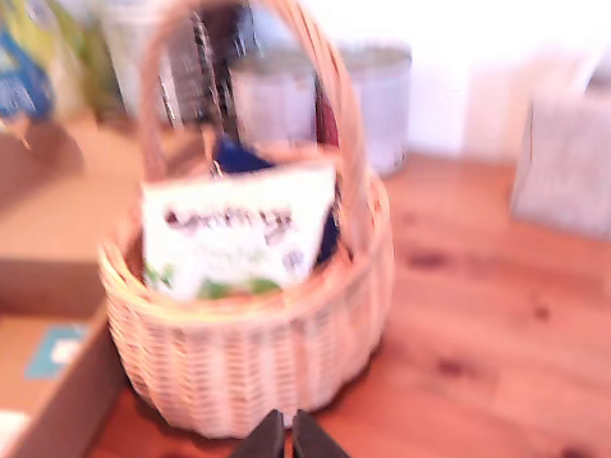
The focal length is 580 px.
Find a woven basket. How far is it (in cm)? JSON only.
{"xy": [214, 363], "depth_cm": 34.2}
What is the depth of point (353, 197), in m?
0.32
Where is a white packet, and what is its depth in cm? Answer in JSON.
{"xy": [242, 233], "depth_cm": 33.8}
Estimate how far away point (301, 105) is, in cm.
64.2
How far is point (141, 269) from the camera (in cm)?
38.2
